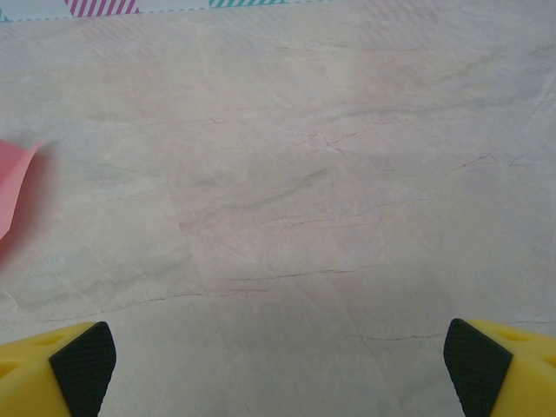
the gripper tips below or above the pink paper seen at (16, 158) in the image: Below.
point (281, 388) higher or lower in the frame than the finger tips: Lower.
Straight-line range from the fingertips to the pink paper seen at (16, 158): 25.2 cm.
